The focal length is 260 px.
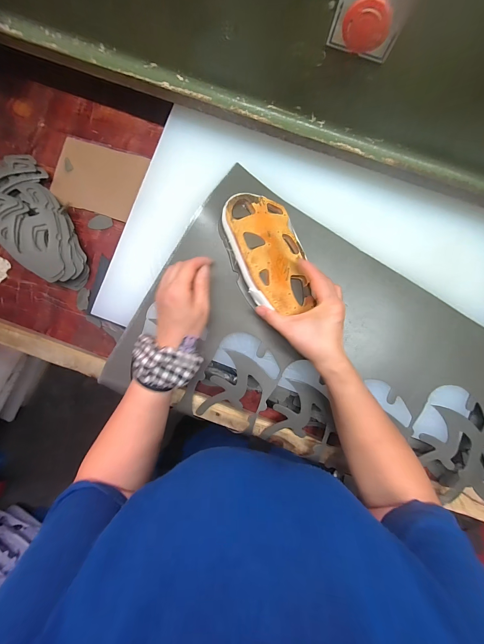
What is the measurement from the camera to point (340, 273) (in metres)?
0.409

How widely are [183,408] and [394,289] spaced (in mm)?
374

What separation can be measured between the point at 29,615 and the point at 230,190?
0.446m

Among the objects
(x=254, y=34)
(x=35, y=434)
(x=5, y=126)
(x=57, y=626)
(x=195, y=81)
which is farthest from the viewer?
(x=35, y=434)

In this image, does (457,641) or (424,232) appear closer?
(457,641)

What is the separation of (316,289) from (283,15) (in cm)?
27.3

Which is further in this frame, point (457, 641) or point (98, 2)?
point (98, 2)

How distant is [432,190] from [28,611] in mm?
579

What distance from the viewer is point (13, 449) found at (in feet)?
3.985

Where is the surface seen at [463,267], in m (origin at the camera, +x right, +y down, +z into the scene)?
(0.335, -0.083, 0.397)

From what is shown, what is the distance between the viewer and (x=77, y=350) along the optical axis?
1.419 feet

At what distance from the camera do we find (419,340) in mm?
402

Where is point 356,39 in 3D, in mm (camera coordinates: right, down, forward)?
(99, -244, 217)

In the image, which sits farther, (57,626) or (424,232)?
(424,232)

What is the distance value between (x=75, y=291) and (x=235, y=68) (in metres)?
0.402

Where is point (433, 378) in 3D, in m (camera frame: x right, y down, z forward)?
(0.294, 0.085, 0.407)

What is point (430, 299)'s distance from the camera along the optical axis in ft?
1.279

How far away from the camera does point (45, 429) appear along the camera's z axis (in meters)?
1.245

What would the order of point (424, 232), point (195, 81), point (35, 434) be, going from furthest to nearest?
point (35, 434) → point (424, 232) → point (195, 81)

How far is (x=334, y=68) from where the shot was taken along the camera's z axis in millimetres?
275

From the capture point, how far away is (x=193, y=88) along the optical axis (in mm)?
343

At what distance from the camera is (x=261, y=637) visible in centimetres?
17.0

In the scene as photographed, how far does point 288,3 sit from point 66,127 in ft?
1.374
